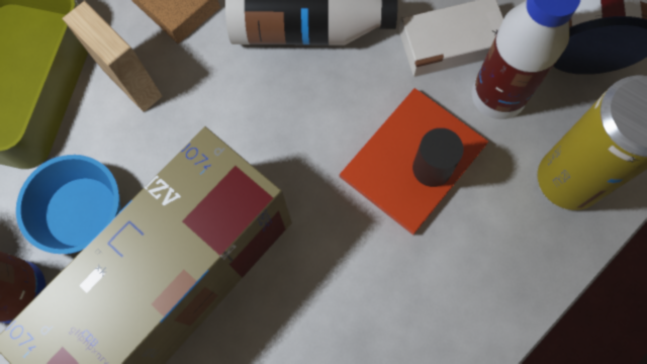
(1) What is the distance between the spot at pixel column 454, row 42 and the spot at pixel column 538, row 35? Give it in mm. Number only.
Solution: 114
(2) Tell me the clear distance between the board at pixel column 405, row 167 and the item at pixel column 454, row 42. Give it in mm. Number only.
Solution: 14
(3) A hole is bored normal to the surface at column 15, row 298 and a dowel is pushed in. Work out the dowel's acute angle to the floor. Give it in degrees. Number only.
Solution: 0
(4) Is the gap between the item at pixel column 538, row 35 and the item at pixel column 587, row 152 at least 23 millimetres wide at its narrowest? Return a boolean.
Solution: True
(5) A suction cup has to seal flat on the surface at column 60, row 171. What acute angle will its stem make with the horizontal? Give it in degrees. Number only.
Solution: 16
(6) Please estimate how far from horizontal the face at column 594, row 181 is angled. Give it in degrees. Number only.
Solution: 90
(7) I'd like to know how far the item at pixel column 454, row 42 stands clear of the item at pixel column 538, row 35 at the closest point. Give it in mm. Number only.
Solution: 10
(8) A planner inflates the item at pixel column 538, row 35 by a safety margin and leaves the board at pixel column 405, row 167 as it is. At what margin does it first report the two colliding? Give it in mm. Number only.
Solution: 21
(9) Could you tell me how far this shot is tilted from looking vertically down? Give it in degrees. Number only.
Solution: 17
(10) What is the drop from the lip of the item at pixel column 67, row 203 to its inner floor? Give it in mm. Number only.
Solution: 27
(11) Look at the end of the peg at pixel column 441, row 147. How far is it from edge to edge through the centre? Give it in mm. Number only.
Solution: 31
